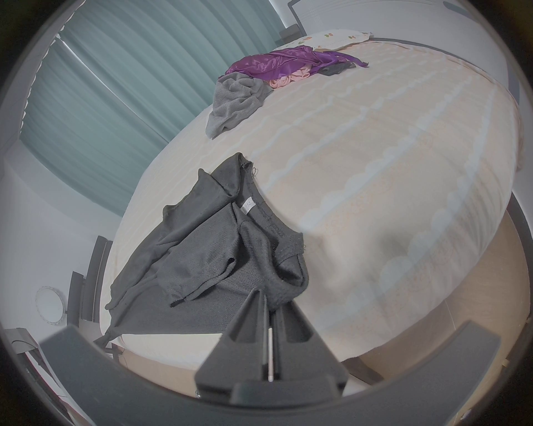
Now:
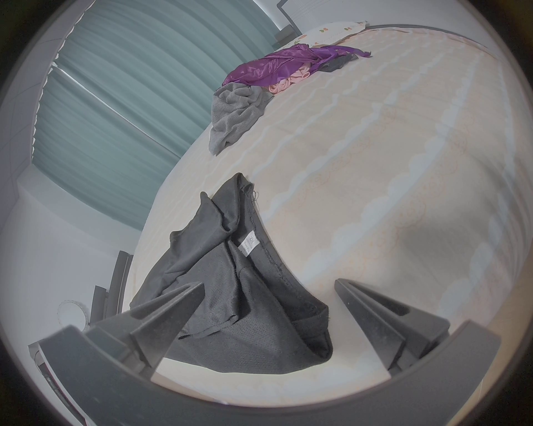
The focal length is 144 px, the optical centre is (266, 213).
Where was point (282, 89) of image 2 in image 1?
[282, 85]
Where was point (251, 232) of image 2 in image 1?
[249, 198]
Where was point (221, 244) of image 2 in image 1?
[225, 206]
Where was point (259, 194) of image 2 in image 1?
[258, 170]
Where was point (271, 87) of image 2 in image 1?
[271, 82]
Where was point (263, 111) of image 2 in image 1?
[262, 103]
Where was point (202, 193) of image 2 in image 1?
[200, 170]
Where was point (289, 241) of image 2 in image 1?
[286, 205]
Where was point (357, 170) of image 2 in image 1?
[342, 155]
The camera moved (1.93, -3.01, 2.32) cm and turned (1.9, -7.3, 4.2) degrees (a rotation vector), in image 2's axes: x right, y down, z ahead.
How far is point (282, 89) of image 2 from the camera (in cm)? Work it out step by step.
In image 1: (282, 85)
Lens distortion: too large to triangulate
Estimated depth ≈ 33.7 cm
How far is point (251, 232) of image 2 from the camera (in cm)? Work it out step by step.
In image 1: (249, 198)
Lens distortion: small
Corrected for the turn = (249, 198) rotated by (-1.9, 7.3, -4.2) degrees = (267, 204)
Shift in y = 204 − 232 = -28 px
Pixels from centre = 204 − 213 = -9 px
Depth = (focal length × move down − pixels from centre × move ahead) ÷ shift = (144 × (-3.01) − (-9) × 2.32) ÷ (-28) = (-433.44 − (-20.88)) ÷ (-28) = -412.56 ÷ (-28) = 14.7 cm
